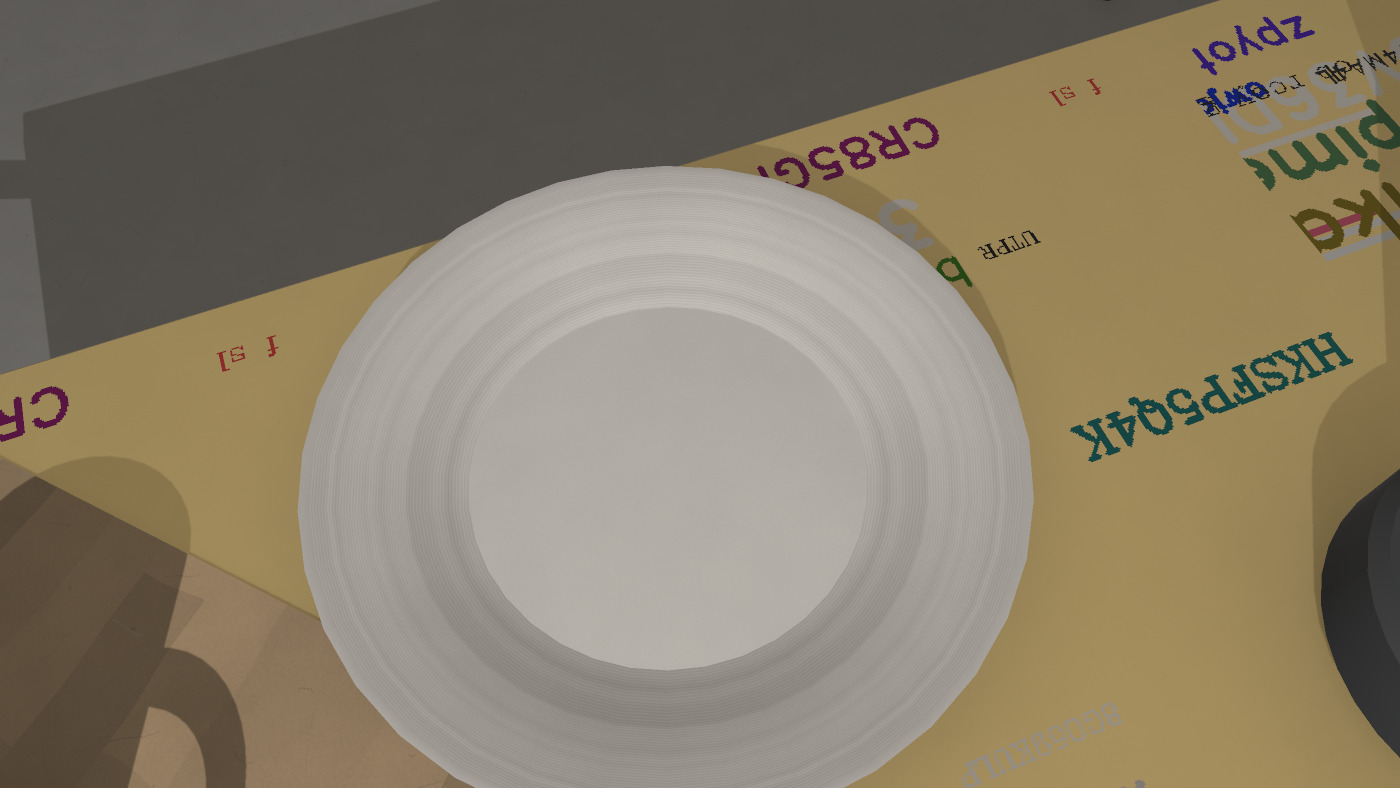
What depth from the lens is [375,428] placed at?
34.8cm

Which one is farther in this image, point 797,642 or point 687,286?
point 687,286

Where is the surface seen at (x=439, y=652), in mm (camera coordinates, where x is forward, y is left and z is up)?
(315, 74, -73)

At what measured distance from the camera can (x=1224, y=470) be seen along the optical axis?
35.6 cm

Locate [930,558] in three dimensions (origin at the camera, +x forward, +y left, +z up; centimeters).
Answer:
(32.9, -6.8, -4.9)

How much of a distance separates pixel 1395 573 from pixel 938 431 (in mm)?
129

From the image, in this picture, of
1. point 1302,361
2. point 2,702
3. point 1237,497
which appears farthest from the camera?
point 1302,361

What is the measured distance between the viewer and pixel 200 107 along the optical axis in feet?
5.172

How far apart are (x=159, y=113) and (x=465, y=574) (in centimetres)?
148.7

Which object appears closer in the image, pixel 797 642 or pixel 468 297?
pixel 797 642

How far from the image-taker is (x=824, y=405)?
1.195 feet

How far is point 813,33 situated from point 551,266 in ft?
4.476

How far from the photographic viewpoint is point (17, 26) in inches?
65.30

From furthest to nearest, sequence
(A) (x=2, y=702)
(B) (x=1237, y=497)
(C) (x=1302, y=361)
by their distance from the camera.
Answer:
(C) (x=1302, y=361) > (B) (x=1237, y=497) > (A) (x=2, y=702)

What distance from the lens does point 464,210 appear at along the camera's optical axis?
1.483 m

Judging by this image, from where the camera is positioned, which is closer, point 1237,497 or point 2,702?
point 2,702

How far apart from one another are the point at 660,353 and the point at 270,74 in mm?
1444

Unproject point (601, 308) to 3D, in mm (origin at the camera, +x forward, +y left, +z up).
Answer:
(382, 34, 29)

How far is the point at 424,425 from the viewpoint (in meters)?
0.355

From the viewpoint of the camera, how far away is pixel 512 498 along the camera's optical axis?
1.145ft

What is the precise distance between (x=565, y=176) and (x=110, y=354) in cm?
116.4

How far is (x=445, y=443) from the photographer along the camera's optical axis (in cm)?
35.5

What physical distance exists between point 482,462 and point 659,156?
122.1cm
